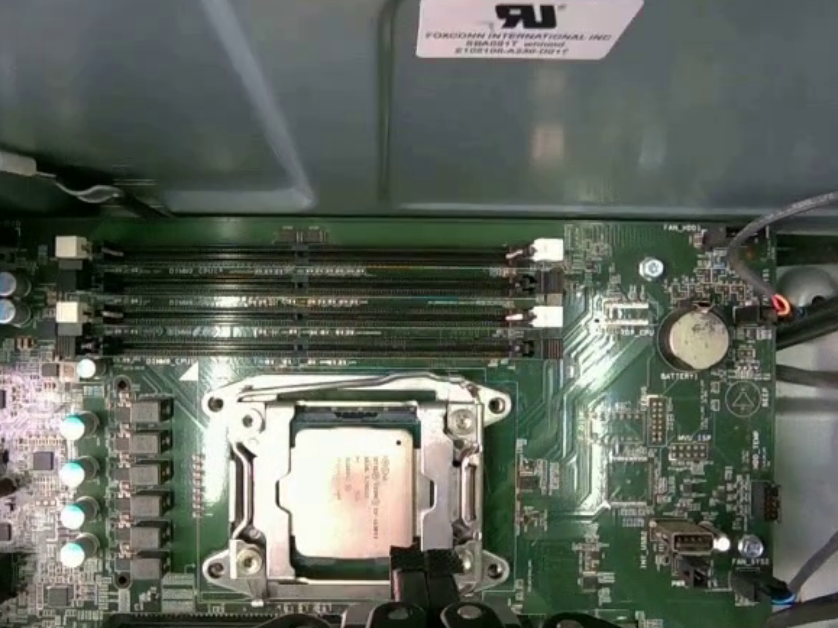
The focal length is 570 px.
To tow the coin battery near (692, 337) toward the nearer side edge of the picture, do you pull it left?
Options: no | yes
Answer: no
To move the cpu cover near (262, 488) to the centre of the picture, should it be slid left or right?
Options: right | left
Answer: right
